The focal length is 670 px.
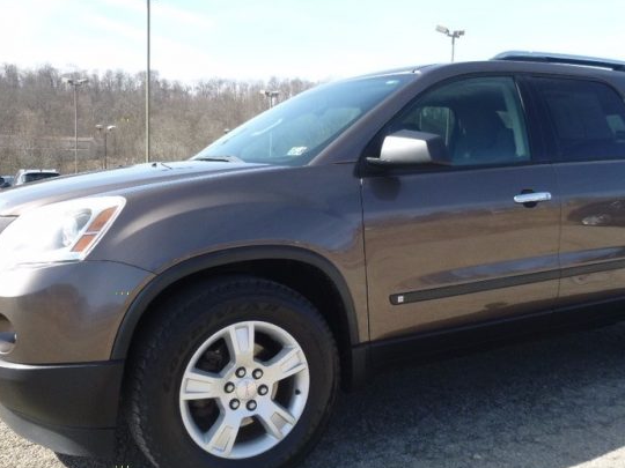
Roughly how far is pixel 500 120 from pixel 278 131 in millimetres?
1177

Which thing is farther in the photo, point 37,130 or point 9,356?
point 37,130

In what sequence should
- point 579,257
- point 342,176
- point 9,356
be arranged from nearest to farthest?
point 9,356
point 342,176
point 579,257

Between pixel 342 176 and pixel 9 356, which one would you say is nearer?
pixel 9 356

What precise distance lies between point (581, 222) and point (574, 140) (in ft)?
1.59

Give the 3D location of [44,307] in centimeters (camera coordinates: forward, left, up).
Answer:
(241, 93, -26)

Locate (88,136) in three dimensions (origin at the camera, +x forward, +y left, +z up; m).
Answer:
(80.54, 26.18, 11.40)

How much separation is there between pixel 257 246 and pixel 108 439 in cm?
91

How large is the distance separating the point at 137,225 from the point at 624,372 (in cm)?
318

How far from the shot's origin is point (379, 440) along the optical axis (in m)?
3.16

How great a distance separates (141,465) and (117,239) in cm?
108

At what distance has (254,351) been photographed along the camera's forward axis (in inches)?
106

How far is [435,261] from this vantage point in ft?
10.1

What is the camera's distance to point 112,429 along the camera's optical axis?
2533 millimetres

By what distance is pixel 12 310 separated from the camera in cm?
244

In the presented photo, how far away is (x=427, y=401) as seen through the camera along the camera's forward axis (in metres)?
3.66

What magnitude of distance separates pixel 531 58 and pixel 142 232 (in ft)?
8.59

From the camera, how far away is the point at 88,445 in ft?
8.28

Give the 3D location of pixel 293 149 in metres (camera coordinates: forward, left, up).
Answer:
(3.20, 0.09, 0.40)

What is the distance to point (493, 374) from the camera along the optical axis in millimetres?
4095

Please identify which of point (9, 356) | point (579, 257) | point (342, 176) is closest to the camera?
point (9, 356)

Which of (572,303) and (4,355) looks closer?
(4,355)

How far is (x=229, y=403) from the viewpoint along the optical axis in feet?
8.76
